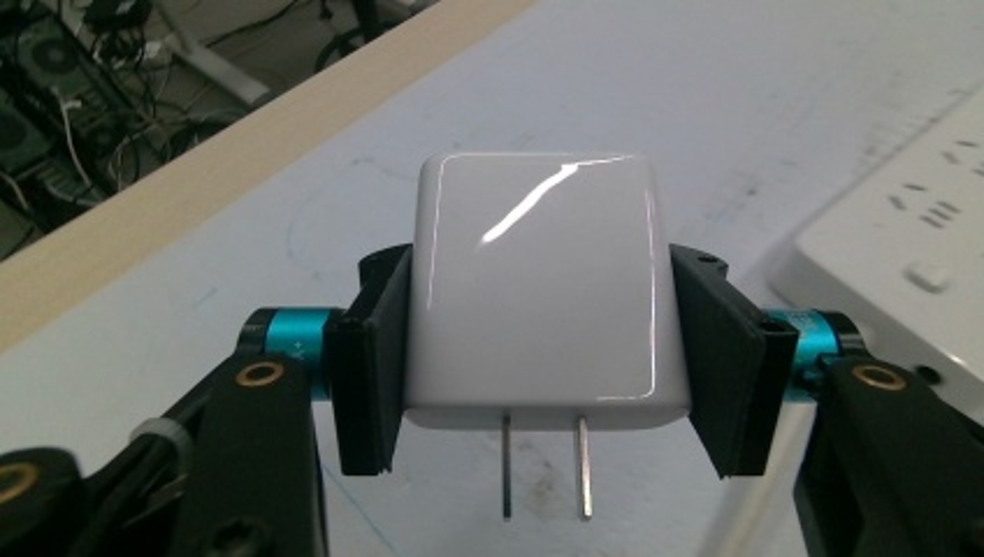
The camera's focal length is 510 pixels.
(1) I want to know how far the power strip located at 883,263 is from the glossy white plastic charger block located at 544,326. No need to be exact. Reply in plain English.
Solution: The Euclidean distance from the power strip located at 883,263 to the glossy white plastic charger block located at 544,326 measures 18 cm.
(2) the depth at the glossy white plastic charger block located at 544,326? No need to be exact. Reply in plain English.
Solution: The z-distance from the camera to the glossy white plastic charger block located at 544,326 is 9 cm.
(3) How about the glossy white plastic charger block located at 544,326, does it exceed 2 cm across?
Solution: Yes
